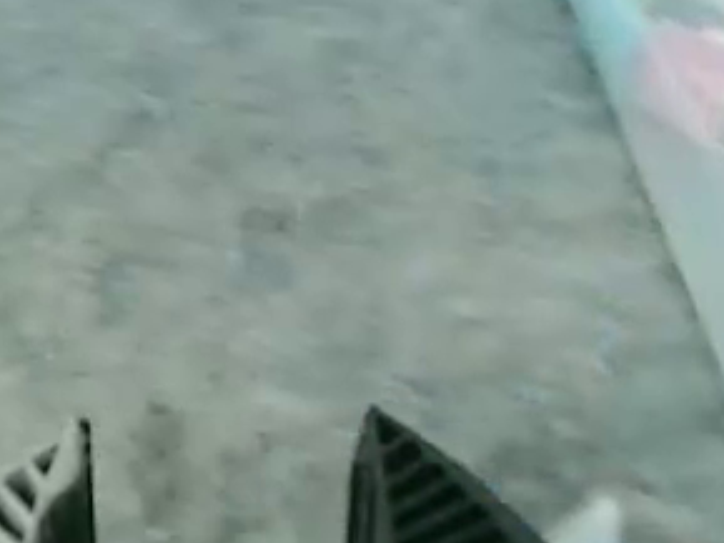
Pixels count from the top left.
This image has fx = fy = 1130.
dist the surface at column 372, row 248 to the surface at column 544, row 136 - 0.05m
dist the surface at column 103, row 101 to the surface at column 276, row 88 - 0.04m
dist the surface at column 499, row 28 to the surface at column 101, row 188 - 0.11m
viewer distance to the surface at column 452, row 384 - 0.23m
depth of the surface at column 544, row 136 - 0.28m
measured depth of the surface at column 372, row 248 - 0.25m
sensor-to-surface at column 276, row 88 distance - 0.29m
